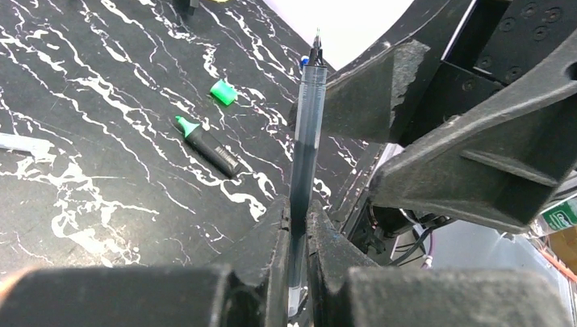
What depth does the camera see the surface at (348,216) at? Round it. roughly 0.51 m
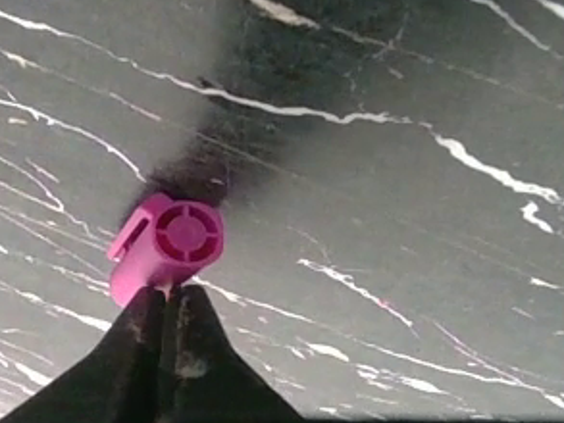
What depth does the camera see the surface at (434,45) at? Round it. roughly 0.09 m
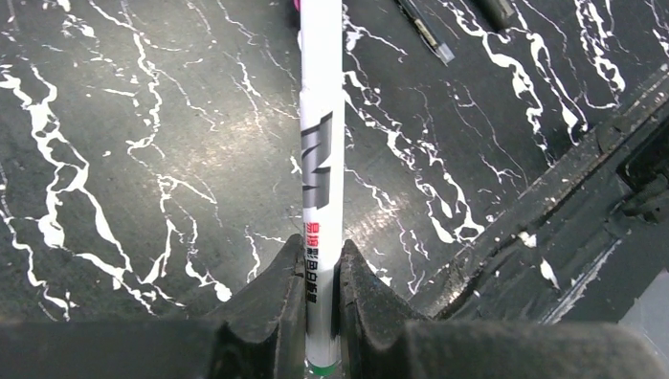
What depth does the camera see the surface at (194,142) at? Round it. roughly 0.28 m
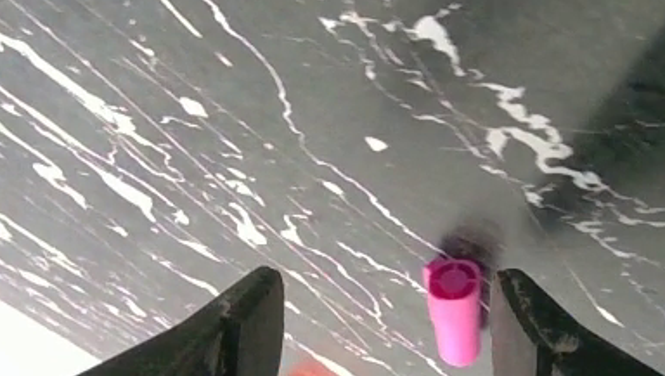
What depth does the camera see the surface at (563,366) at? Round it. roughly 0.09 m
